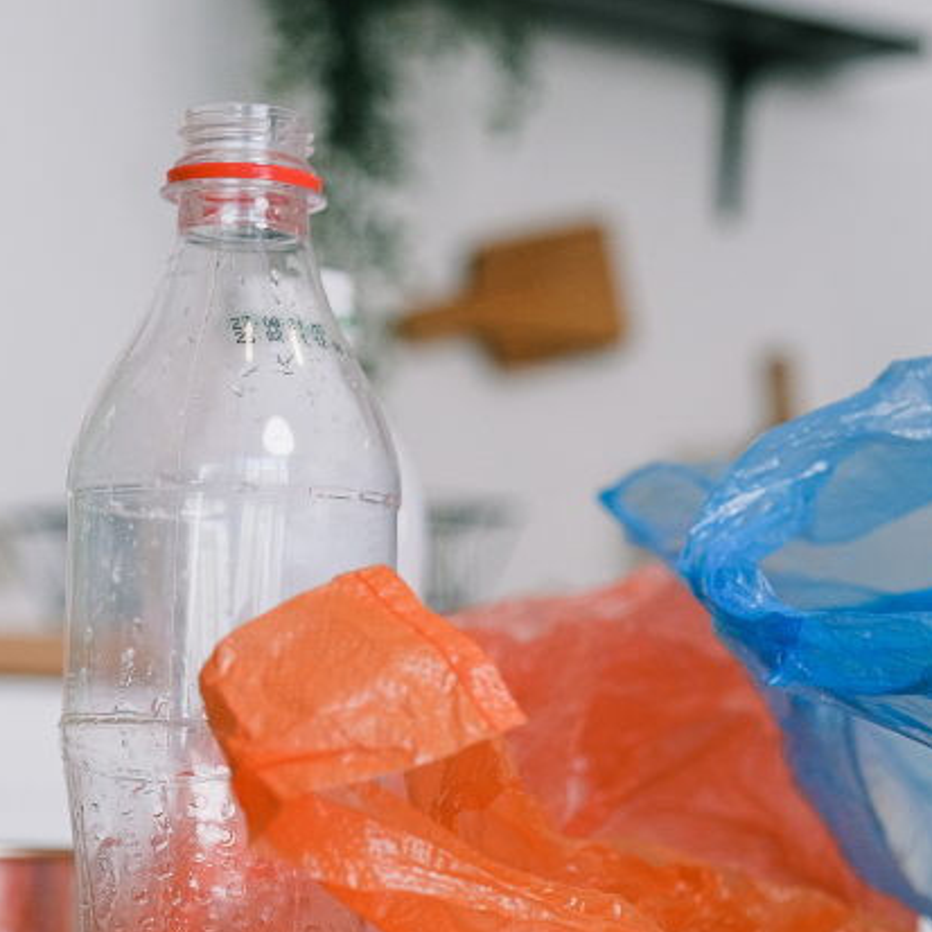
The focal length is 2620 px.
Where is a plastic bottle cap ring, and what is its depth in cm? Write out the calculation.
Location: (244, 172)
Edges: (170, 170), (321, 181)
Size in the image = sqrt((321 - 170)^2 + (181 - 170)^2) = 151 px
Real size ≈ 3.0 cm
Distance from the camera = focal length * real size / size in the image = 2620 * 3.0 / 151 = 52.1 cm
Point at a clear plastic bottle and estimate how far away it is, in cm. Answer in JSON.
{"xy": [150, 781], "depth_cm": 51.2}
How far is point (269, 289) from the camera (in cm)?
53.5
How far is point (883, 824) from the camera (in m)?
0.625
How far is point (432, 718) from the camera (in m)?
0.451
